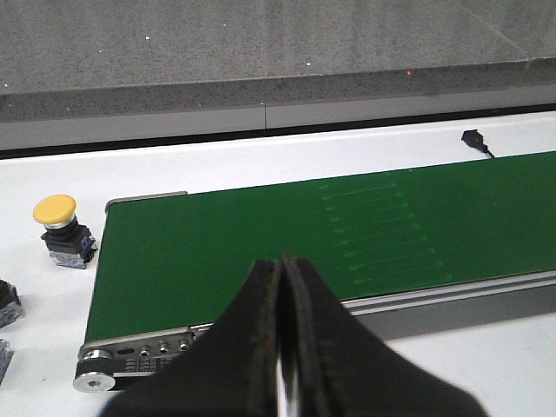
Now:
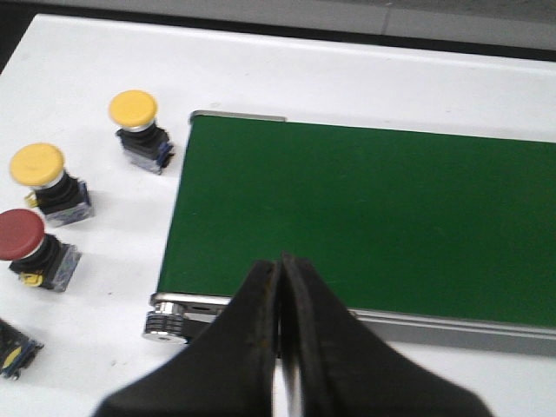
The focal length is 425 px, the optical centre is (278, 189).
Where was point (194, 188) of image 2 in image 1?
[112, 258]
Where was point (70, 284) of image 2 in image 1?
[4, 380]
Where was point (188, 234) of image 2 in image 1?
[110, 294]
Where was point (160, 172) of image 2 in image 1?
[84, 266]
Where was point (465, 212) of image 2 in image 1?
[340, 229]
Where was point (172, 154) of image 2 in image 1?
[94, 249]
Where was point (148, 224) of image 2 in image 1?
[78, 311]
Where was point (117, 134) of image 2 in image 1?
[42, 237]
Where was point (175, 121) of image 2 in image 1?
[95, 224]
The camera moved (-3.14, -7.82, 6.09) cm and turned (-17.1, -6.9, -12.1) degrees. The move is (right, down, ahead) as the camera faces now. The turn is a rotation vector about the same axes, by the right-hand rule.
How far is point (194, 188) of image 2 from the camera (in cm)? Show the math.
Same point in image 1: (112, 258)
Lens distortion: small
Without the rotation = (112, 258) rotated by (17.1, 6.9, 12.1) degrees = (170, 101)
Shift in y = 101 - 188 = -87 px
Pixels from centre = 101 - 189 = -88 px
Depth = (focal length · move down - pixels from centre · move ahead) / shift = (425 · (-7.82) - (-88) · 6.09) / (-87) = (-3323.5 - (-535.92)) / (-87) = -2787.58 / (-87) = 32.0 cm
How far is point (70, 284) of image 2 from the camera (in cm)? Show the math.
Same point in image 1: (4, 380)
Lens distortion: small
Without the rotation = (4, 380) rotated by (17.1, 6.9, 12.1) degrees = (69, 188)
Shift in y = 188 - 284 = -96 px
Pixels from centre = 188 - 189 = -1 px
Depth = (focal length · move down - pixels from centre · move ahead) / shift = (425 · (-7.82) - (-1) · 6.09) / (-96) = (-3323.5 - (-6.09)) / (-96) = -3317.41 / (-96) = 34.6 cm
